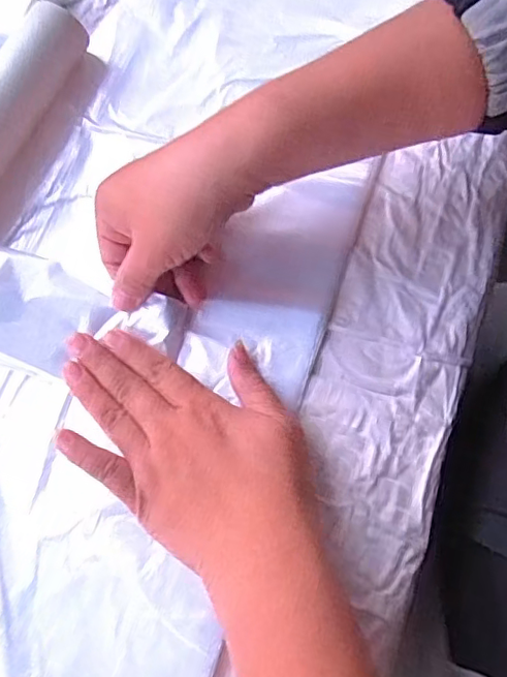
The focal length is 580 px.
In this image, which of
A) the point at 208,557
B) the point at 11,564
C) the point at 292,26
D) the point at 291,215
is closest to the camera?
the point at 208,557

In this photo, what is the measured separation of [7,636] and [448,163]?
1.143 feet

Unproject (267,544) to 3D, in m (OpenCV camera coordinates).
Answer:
(0.006, 0.084, 0.256)

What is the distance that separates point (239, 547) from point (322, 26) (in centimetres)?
32.5

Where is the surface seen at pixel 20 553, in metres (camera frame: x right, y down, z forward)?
(-0.115, 0.104, 0.303)

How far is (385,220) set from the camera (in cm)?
34.1

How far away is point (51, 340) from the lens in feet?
1.063

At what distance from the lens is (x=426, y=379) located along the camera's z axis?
1.064ft

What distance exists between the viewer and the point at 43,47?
0.342 m

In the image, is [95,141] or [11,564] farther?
[95,141]

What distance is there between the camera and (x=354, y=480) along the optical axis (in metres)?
0.309

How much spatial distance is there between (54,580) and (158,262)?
0.533 ft

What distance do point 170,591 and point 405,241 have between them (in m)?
0.224

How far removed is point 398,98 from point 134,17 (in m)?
0.222

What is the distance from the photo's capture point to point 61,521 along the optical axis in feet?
0.999

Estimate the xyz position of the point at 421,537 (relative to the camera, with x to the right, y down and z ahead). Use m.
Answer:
(0.086, 0.100, 0.310)

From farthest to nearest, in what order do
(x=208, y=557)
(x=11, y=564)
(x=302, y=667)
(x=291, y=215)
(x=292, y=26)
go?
(x=292, y=26), (x=291, y=215), (x=11, y=564), (x=208, y=557), (x=302, y=667)

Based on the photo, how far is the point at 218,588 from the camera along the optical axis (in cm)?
26.4

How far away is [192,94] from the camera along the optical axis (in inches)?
14.29

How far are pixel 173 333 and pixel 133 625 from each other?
14.1 cm

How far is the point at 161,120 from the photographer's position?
1.175ft

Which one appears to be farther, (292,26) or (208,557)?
(292,26)
